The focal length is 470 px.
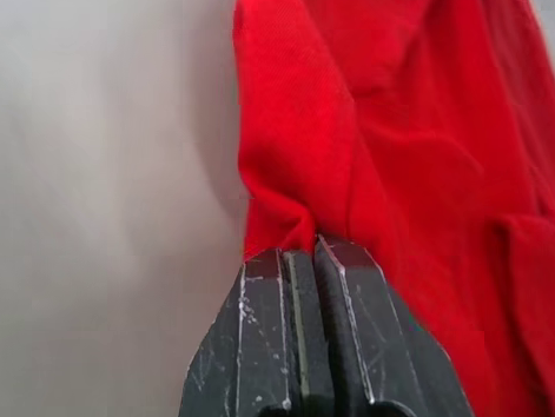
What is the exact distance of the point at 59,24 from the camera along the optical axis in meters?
0.11

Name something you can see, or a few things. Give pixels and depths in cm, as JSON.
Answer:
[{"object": "pinched cloth", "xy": [286, 219], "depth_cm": 9.3}]

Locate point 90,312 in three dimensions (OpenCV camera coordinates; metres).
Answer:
(-0.035, 0.019, 0.084)

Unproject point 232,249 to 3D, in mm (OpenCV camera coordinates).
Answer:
(-10, 9, 101)

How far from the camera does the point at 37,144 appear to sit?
0.09m

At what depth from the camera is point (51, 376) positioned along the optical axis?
0.250 feet

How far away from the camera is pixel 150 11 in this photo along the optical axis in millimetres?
118

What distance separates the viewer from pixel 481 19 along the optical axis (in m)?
0.21

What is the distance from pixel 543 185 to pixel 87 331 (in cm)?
17.8

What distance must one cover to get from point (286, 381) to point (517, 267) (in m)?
0.12

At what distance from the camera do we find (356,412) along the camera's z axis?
0.06m

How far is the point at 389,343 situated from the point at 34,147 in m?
0.08

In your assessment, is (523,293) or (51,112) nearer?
(51,112)

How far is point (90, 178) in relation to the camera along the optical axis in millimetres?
94

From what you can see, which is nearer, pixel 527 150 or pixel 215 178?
pixel 215 178

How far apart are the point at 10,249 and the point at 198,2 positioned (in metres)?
0.08

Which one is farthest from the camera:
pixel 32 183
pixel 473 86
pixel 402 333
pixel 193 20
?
pixel 473 86

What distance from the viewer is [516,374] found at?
130 millimetres
